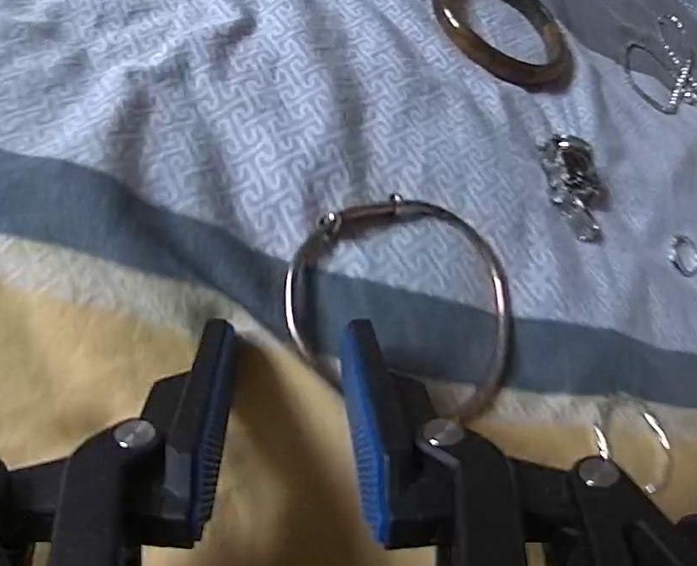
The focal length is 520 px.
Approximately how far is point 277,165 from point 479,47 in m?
0.116

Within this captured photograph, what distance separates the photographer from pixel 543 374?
15.1cm

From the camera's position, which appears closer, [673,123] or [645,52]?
[673,123]

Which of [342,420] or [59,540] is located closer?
[59,540]

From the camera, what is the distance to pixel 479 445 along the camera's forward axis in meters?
0.083

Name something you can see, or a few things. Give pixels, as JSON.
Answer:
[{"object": "large silver bangle", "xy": [500, 290]}]

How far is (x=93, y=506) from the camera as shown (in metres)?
0.063

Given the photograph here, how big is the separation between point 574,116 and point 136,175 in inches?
7.32

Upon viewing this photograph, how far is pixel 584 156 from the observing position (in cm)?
19.1

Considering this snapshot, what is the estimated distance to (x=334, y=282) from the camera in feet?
0.460

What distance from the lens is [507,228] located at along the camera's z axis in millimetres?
168

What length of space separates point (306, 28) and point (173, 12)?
0.161ft

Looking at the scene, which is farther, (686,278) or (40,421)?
(686,278)

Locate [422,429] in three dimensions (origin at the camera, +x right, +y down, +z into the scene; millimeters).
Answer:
(13, 25, 87)

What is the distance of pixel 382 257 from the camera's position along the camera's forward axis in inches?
5.82

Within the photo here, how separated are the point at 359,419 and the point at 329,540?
37mm

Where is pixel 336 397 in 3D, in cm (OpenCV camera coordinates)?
(-0.3, 2.7, 12.3)

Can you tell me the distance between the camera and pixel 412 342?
14.1 cm
